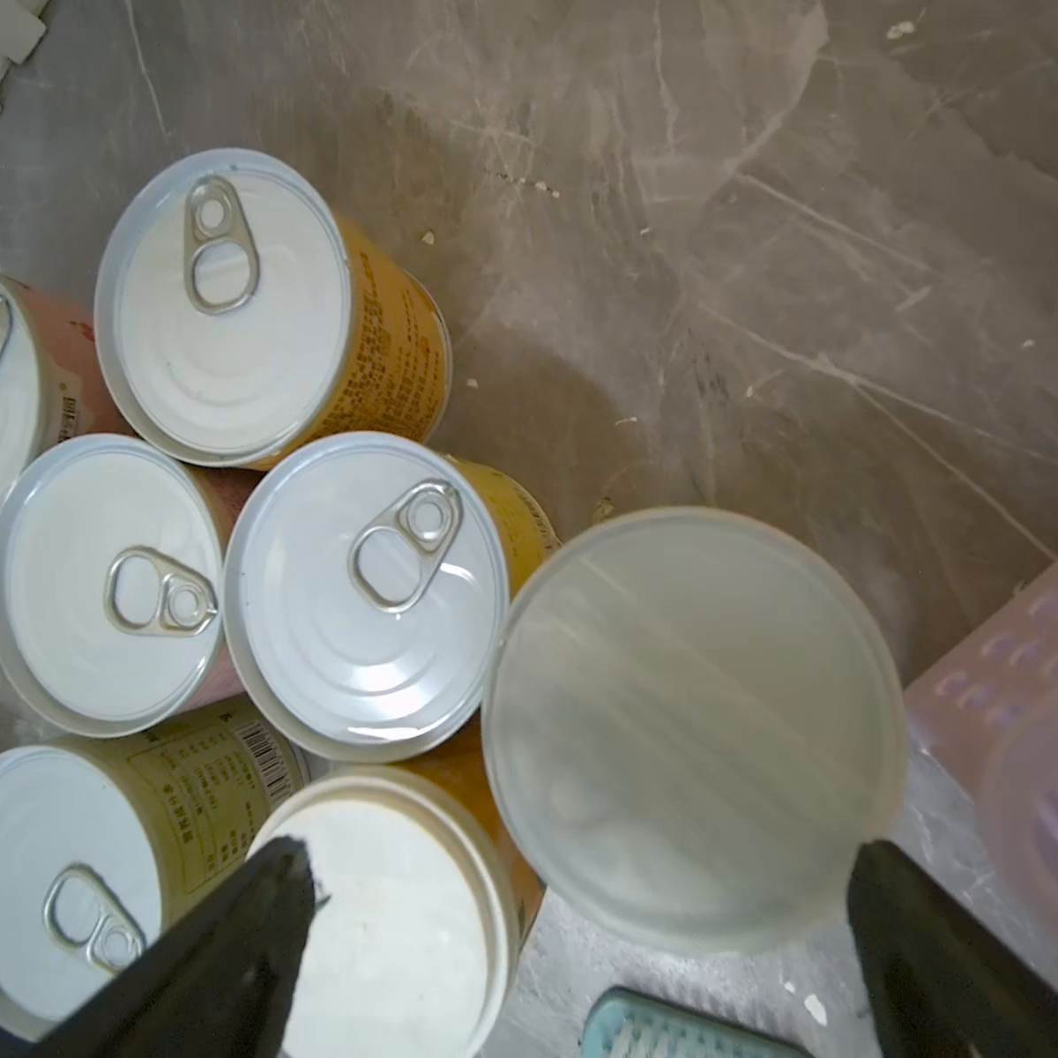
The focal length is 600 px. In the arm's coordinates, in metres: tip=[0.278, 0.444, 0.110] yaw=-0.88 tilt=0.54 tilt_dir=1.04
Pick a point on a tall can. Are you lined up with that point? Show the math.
Tall can: pixel (101, 570)
Where the gripper would land: (583, 835)
Offset right in the image: about -0.135 m
Offset up in the image: about 0.042 m
Image right, in the arm's axes = (cos(yaw), sin(yaw)) = (cos(-0.88), sin(-0.88)) = (0.637, -0.771)
Image up, in the arm's axes = (-sin(yaw), cos(yaw)) = (0.771, 0.637)
Move = offset right * image right + offset up * image up = -0.135 * (0.637, -0.771) + 0.042 * (0.771, 0.637) = (-0.054, 0.131) m
Target = tip + move = (0.278, 0.444) + (-0.054, 0.131) = (0.224, 0.575) m
Distance to move = sqrt((-0.054)^2 + 0.131^2) = 0.142 m
Lined up (within 0.02 m)? 0.142 >= 0.02, so no
